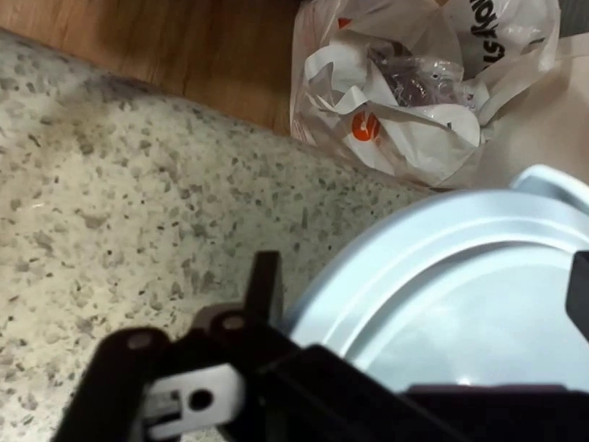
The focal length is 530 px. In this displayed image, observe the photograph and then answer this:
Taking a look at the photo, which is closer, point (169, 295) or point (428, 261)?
point (428, 261)

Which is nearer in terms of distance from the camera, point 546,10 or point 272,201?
point 272,201

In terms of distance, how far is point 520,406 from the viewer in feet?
0.297

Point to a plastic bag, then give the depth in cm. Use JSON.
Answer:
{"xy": [396, 93], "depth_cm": 84.1}

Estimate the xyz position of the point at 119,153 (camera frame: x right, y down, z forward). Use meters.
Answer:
(-0.064, -0.025, 0.199)

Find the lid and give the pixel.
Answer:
[476,319]

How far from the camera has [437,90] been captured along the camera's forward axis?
807mm

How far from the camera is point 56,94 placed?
188 millimetres

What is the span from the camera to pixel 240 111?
1091 millimetres

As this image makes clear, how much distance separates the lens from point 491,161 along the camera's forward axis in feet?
3.204

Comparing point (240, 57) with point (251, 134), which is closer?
point (251, 134)

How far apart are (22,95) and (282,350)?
0.449 feet

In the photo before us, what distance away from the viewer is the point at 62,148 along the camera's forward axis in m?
0.191

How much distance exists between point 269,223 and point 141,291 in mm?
58

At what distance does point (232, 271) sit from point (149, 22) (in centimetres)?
90.2

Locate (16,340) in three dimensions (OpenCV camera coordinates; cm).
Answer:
(-9.7, 4.2, 19.3)

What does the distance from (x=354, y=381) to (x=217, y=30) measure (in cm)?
105.9

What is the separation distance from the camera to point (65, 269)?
0.645ft

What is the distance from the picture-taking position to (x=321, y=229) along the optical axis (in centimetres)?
23.8
